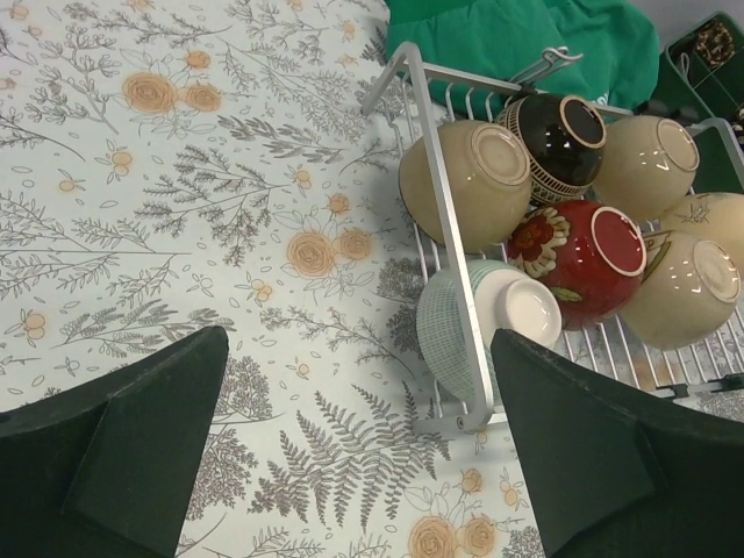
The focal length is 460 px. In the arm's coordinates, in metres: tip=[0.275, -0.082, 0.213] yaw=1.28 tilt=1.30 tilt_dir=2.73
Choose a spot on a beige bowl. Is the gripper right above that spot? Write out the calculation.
Beige bowl: pixel (686, 297)
Going straight down, the gripper lands at: (249, 409)
Offset right in the picture ≈ 0.335 m
Offset up in the picture ≈ 0.098 m
Picture right, in the arm's axes = (cos(yaw), sin(yaw)) = (cos(1.28), sin(1.28)) = (0.287, 0.958)
Picture up, in the arm's axes = (-sin(yaw), cos(yaw)) = (-0.958, 0.287)
Move = offset right × picture right + offset up × picture up = 0.335 × (0.287, 0.958) + 0.098 × (-0.958, 0.287) = (0.002, 0.349) m
Goal = tip + move = (0.275, -0.082) + (0.002, 0.349) = (0.277, 0.267) m
Distance to move = √(0.002² + 0.349²) = 0.349 m
Lined up (within 0.02 m)? 0.349 ≥ 0.02, so no
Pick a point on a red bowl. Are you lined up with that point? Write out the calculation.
Red bowl: pixel (579, 247)
Going straight down, the gripper lands at: (249, 409)
Offset right in the picture ≈ 0.215 m
Offset up in the picture ≈ 0.119 m
Picture right, in the arm's axes = (cos(yaw), sin(yaw)) = (cos(1.28), sin(1.28)) = (0.287, 0.958)
Picture up, in the arm's axes = (-sin(yaw), cos(yaw)) = (-0.958, 0.287)
Move = offset right × picture right + offset up × picture up = 0.215 × (0.287, 0.958) + 0.119 × (-0.958, 0.287) = (-0.052, 0.240) m
Goal = tip + move = (0.275, -0.082) + (-0.052, 0.240) = (0.223, 0.158) m
Distance to move = √((-0.052)² + 0.240²) = 0.246 m
Lined up (within 0.02 m)? 0.246 ≥ 0.02, so no
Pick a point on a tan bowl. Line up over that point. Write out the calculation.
Tan bowl: pixel (652, 157)
Going straight down, the gripper lands at: (249, 409)
Offset right in the picture ≈ 0.330 m
Offset up in the picture ≈ 0.236 m
Picture right, in the arm's axes = (cos(yaw), sin(yaw)) = (cos(1.28), sin(1.28)) = (0.287, 0.958)
Picture up, in the arm's axes = (-sin(yaw), cos(yaw)) = (-0.958, 0.287)
Move = offset right × picture right + offset up × picture up = 0.330 × (0.287, 0.958) + 0.236 × (-0.958, 0.287) = (-0.131, 0.384) m
Goal = tip + move = (0.275, -0.082) + (-0.131, 0.384) = (0.144, 0.302) m
Distance to move = √((-0.131)² + 0.384²) = 0.406 m
Lined up already (within 0.02 m)? 0.406 ≥ 0.02, so no
